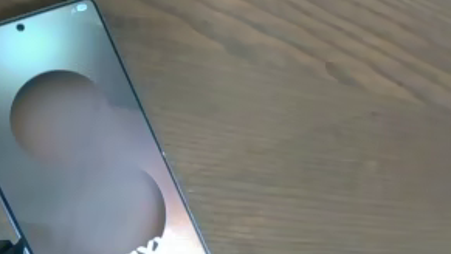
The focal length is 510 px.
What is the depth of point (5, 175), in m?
0.226
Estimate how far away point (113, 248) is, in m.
0.244
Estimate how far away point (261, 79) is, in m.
0.320
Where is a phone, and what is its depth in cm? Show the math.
Pixel: (34, 76)
Endpoints: (5, 207), (153, 136)
Size in pixels = √((153 - 5)² + (207 - 136)²) = 164 px
True size ≈ 7.5 cm
Distance from the camera = focal length × true size / size in pixels = 510 × 7.5 / 164 = 23.3 cm
